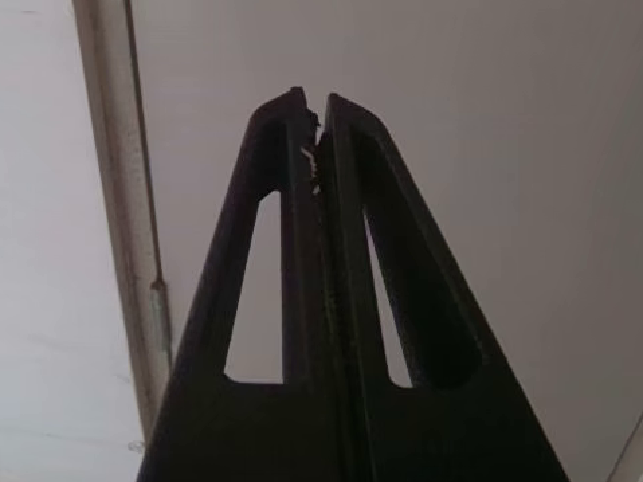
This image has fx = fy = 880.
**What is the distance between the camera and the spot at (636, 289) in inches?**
31.9

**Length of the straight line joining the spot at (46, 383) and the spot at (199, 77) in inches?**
17.2

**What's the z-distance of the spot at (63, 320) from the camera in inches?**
33.9

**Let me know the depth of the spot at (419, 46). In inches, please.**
25.4

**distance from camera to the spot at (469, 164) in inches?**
28.3

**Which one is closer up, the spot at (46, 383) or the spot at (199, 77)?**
spot at (199, 77)

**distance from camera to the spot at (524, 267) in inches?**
31.5

